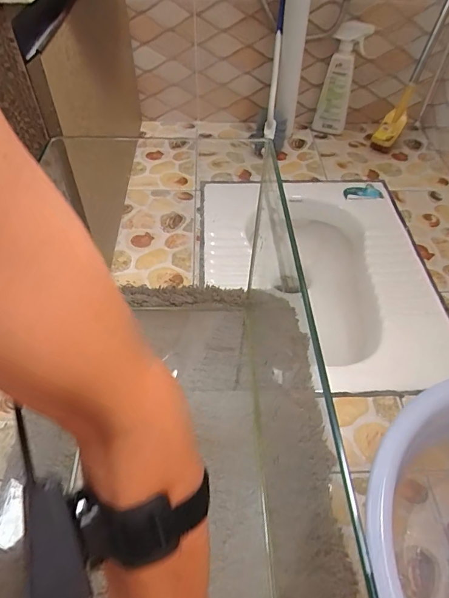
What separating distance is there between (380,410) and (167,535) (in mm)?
425

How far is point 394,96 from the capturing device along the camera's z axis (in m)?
1.027

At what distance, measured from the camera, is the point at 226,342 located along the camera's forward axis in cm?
62.0

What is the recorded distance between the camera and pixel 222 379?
1.923 ft

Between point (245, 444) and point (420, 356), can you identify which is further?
point (420, 356)

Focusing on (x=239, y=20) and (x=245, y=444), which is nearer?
(x=245, y=444)

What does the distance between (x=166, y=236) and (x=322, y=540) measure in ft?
1.832

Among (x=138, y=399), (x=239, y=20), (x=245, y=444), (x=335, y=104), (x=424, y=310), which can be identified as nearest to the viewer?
(x=138, y=399)

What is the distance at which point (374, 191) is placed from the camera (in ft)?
2.948

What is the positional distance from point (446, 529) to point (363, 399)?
0.175 m

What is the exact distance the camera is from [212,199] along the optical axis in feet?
2.867

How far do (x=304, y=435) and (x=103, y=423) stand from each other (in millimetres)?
368

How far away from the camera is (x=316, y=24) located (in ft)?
2.998

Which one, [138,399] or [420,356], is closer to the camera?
[138,399]

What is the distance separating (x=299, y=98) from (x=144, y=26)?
40.2cm

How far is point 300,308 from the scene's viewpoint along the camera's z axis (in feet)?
2.230

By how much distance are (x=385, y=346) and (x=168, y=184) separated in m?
0.572

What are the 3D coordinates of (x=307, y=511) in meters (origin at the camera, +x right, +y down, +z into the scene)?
(0.097, 0.248, 0.470)

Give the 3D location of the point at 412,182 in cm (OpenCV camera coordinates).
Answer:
(42.6, -26.4, 91.1)

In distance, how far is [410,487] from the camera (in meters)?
0.498

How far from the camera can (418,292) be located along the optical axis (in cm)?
71.4

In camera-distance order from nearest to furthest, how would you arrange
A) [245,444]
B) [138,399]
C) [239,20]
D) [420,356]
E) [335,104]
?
[138,399] → [245,444] → [420,356] → [239,20] → [335,104]

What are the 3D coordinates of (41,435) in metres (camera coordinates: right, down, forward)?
(-0.237, 0.176, 0.521)
